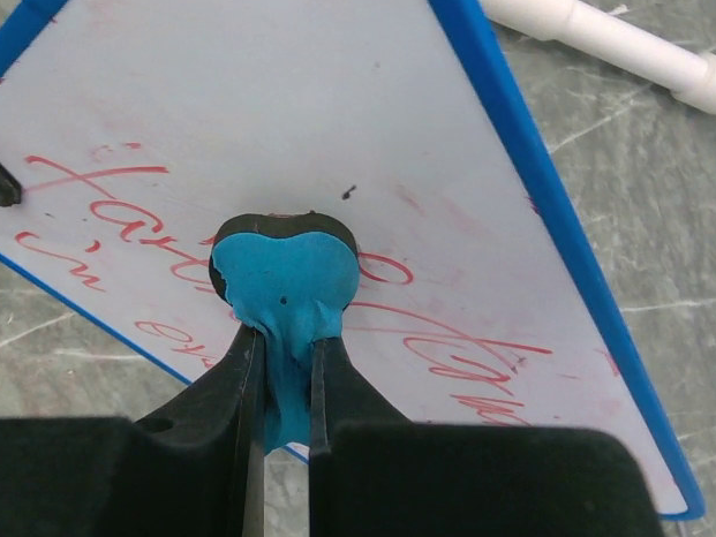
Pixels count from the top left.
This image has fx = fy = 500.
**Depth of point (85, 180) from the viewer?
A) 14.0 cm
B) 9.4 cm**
A)

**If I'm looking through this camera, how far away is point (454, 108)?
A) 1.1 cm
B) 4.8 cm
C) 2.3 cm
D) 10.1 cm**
D)

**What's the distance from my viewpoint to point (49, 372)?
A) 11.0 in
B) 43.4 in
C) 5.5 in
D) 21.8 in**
A)

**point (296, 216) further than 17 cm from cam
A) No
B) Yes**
A)

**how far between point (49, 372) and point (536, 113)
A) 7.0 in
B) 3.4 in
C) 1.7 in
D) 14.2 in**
D)

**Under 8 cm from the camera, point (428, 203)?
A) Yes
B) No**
B)

